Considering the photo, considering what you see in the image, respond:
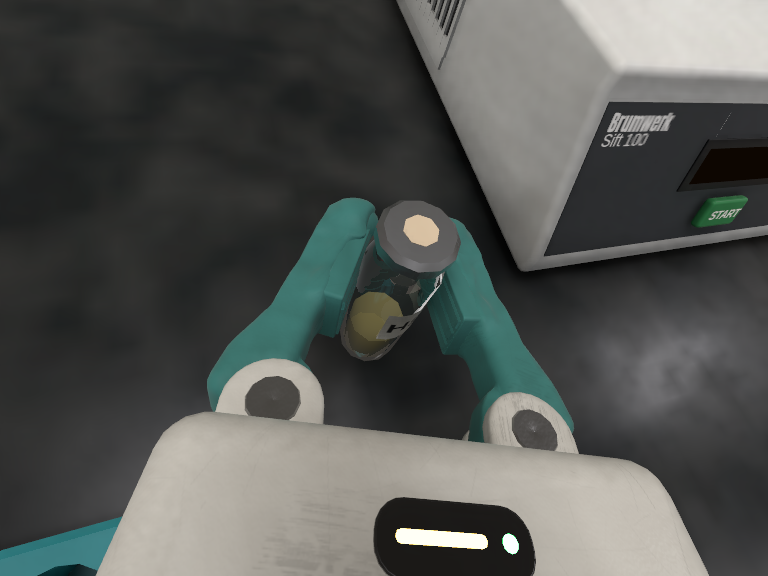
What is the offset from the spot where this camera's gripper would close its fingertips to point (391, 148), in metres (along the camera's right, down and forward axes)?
(0.001, -0.069, 0.104)

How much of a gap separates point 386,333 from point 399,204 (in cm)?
4.4

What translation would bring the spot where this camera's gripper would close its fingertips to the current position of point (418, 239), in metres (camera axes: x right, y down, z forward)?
(0.004, 0.006, -0.037)

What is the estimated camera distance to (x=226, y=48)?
23.5cm

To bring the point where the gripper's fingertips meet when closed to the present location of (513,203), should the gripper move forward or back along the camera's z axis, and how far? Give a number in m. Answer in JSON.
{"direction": "forward", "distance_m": 0.066}

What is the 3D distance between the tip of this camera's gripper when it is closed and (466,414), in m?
0.089

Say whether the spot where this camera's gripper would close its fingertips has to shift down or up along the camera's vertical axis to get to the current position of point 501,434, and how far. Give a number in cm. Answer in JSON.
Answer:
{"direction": "down", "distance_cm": 4.5}

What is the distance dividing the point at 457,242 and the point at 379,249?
1.9cm

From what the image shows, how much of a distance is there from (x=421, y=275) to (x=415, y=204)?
0.060 ft

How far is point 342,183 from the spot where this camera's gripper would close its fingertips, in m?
0.097

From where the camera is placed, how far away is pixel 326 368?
0.519ft

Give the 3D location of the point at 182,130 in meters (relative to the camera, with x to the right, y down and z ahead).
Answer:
(-0.109, -0.085, 0.199)

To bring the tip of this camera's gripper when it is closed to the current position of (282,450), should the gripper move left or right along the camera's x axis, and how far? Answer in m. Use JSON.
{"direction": "left", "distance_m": 0.016}

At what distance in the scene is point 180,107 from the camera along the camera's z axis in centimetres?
20.6

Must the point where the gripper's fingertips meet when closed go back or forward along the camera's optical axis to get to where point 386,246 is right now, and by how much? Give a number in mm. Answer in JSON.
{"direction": "back", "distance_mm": 38}

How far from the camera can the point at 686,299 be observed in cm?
22.1

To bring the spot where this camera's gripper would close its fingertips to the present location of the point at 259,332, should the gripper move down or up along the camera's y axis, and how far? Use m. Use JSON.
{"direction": "down", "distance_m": 0.026}

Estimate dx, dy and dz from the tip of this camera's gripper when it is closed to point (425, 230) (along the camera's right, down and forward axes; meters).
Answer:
(0.006, 0.003, -0.035)

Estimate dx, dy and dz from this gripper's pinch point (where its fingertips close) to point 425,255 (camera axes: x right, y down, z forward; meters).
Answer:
(0.006, 0.010, -0.038)

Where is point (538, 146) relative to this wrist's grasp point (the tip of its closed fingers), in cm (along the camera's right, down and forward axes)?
(6.6, -4.7, 4.4)
